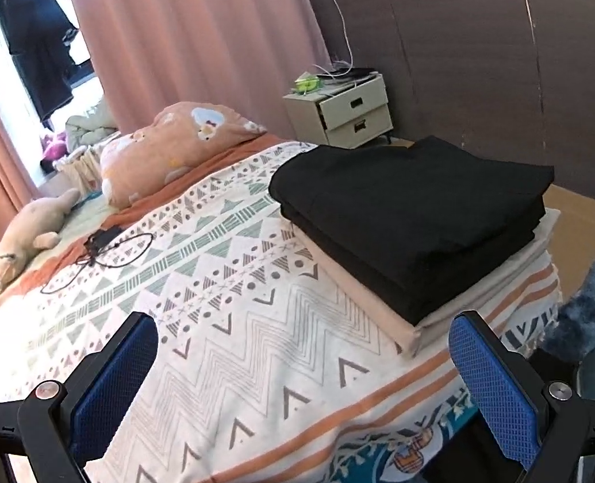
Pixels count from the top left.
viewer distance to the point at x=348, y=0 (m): 1.58
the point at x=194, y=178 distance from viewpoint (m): 1.22
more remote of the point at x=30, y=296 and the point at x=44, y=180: point at x=44, y=180
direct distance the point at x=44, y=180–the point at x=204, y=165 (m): 1.23
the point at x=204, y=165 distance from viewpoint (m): 1.27
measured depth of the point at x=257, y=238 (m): 0.76
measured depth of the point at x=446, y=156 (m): 0.54
